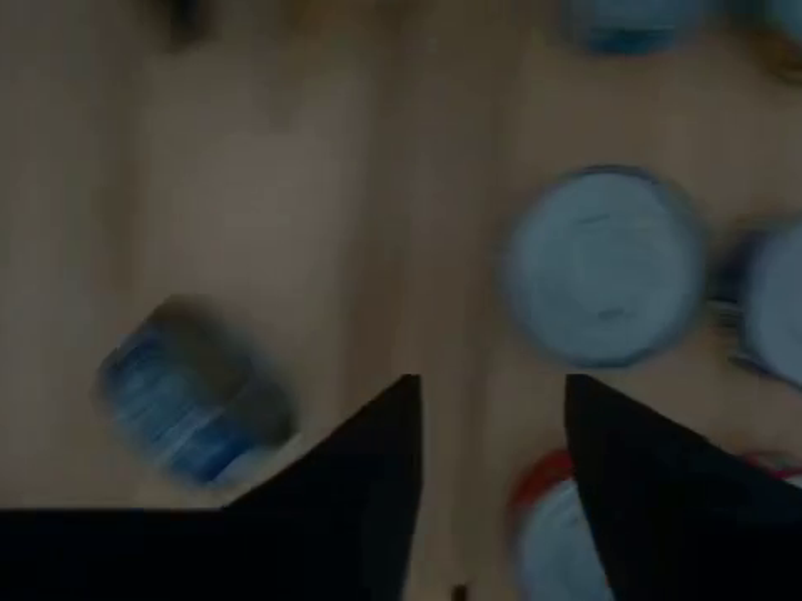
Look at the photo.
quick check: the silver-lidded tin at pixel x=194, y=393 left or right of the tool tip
Left, as far as I can tell.
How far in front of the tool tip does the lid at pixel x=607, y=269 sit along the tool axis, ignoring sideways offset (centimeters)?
It's 12 cm.
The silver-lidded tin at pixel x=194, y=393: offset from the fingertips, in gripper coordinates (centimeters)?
Move the gripper 11 cm to the left, 5 cm down and 9 cm forward.
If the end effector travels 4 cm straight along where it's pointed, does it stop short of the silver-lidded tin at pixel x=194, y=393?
yes
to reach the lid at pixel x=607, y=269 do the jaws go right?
yes
